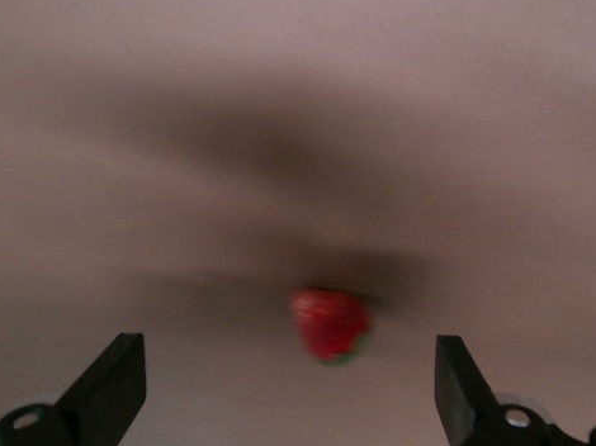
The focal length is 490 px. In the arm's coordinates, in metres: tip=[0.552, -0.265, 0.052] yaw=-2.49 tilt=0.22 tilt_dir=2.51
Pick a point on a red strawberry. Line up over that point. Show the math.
Red strawberry: at (331, 318)
Going straight down, the gripper lands at: (290, 260)
Error right in the image ≈ 0.017 m
Error up in the image ≈ -0.017 m
Image right, in the arm's axes = (cos(yaw), sin(yaw)) = (cos(-2.49), sin(-2.49)) = (-0.795, -0.606)
Image up, in the arm's axes = (-sin(yaw), cos(yaw)) = (0.606, -0.795)
Move = error right × image right + error up × image up = 0.017 × (-0.795, -0.606) + (-0.017) × (0.606, -0.795) = (-0.024, 0.003) m
New position = tip + move = (0.552, -0.265) + (-0.024, 0.003) = (0.528, -0.262) m
Distance to move = √((-0.024)² + 0.003²) = 0.024 m
Already lined up (within 0.02 m)? 0.024 ≥ 0.02, so no
